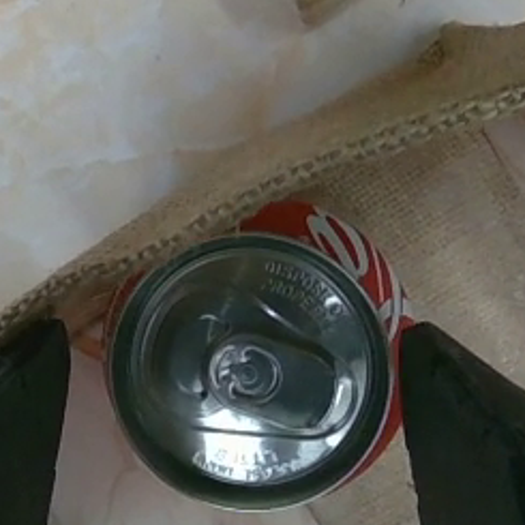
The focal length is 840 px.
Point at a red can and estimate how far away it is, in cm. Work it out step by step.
Pixel: (249, 348)
Edge pixels: (129, 439), (403, 292)
Size in pixels = √((403 - 129)² + (439 - 292)²) = 311 px
True size ≈ 6.1 cm
Distance from the camera = focal length · true size / size in pixels = 840 · 6.1 / 311 = 16.5 cm
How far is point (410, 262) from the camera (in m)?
0.265
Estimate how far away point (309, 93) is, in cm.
26.5
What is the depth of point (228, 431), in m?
0.160
